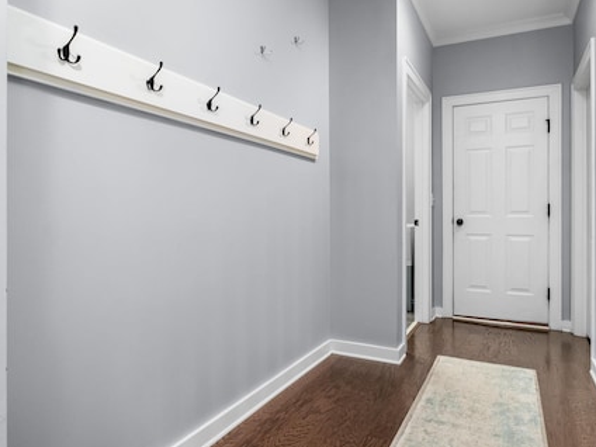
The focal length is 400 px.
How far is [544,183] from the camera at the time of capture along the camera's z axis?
326 centimetres

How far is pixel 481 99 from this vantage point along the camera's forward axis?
3465 mm

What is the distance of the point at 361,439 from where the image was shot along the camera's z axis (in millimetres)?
1731

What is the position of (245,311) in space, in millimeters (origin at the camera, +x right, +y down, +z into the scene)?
(-243, 416, 1932)

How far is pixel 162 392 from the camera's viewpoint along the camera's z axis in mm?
1509

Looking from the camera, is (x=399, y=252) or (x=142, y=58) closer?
(x=142, y=58)

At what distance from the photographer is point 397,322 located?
260 cm

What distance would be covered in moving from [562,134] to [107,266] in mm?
3489

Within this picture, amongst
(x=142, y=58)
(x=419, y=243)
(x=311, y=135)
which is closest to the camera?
(x=142, y=58)

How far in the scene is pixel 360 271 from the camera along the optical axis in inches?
106

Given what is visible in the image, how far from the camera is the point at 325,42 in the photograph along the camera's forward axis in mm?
2706

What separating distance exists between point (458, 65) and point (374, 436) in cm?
322

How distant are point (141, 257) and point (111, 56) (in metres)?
0.65

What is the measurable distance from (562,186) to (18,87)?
362cm

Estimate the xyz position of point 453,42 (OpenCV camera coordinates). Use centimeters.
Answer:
(145, -168, 357)

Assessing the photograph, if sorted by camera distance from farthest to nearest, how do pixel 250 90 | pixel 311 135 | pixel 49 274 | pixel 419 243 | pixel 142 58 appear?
pixel 419 243, pixel 311 135, pixel 250 90, pixel 142 58, pixel 49 274

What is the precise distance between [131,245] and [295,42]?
157cm

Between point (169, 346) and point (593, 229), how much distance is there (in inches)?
93.1

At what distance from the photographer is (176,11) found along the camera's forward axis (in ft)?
5.06

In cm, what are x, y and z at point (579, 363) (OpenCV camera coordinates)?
(185, 92, 248)

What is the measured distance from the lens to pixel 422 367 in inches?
98.2

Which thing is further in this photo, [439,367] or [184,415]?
[439,367]
